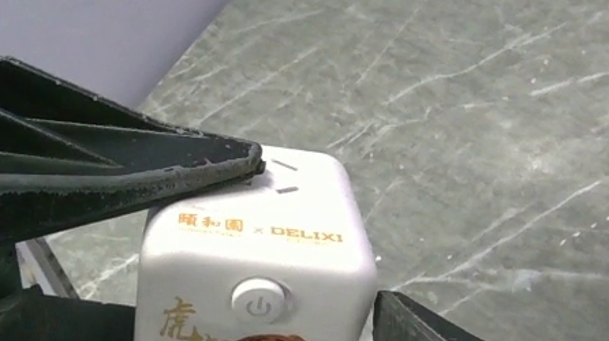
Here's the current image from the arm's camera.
Horizontal alignment with the white cube socket requires moving which way, left or right? -> Pretty sure it's right.
How far should the hand move laterally to line up with the power button? -> That's 1.1 centimetres right.
